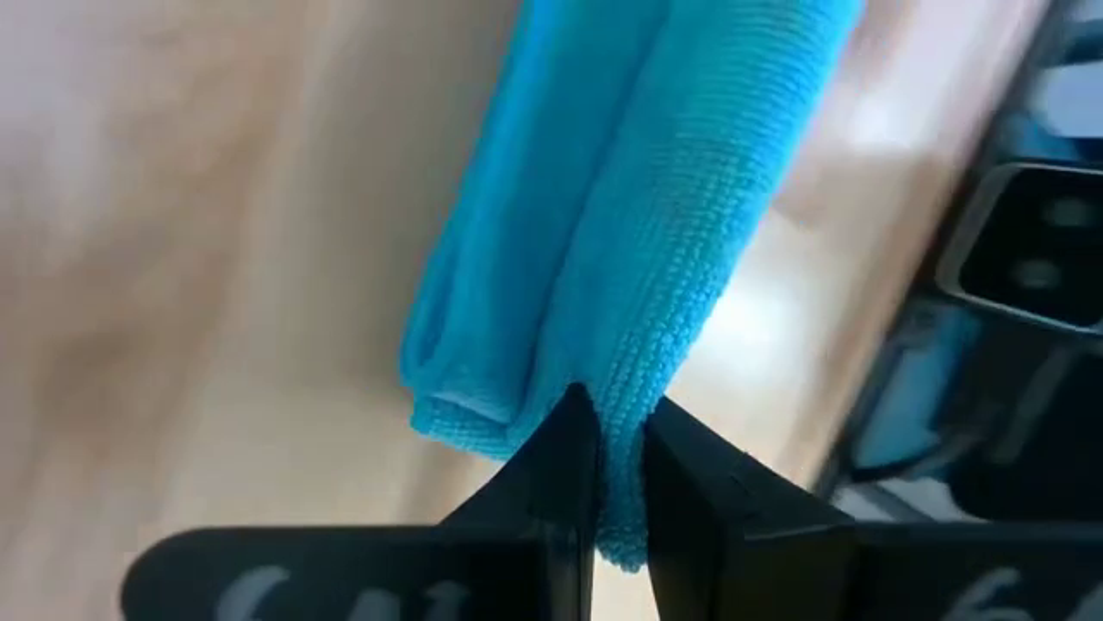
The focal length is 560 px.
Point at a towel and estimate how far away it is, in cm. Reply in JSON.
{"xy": [652, 106], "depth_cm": 10.0}
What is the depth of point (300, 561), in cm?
3.5
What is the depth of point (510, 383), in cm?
11.1
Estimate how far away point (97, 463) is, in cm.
9.2
